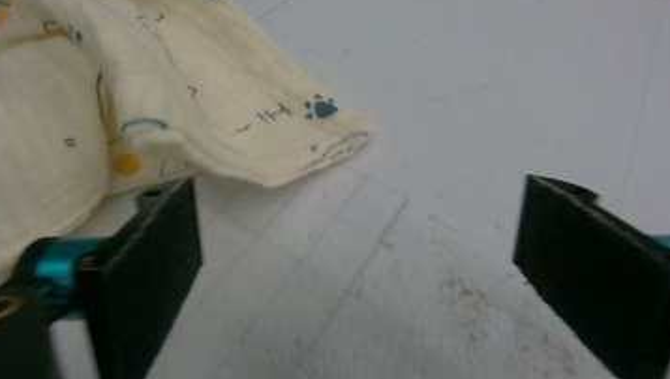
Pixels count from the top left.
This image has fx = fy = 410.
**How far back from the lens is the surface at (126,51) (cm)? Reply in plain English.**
In camera coordinates, the surface at (126,51) has a depth of 12.3cm.

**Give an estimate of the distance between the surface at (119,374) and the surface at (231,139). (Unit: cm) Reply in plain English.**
Measured point to point, the surface at (119,374) and the surface at (231,139) are 12.7cm apart.

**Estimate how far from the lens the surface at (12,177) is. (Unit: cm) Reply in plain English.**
Looking through the camera, the surface at (12,177) is about 12.8cm away.

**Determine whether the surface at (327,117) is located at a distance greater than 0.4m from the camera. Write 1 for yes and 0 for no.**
0

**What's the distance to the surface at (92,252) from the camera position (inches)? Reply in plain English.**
The z-distance from the camera to the surface at (92,252) is 2.6in.

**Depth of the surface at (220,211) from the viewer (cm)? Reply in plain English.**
The camera is separated from the surface at (220,211) by 15.7cm.

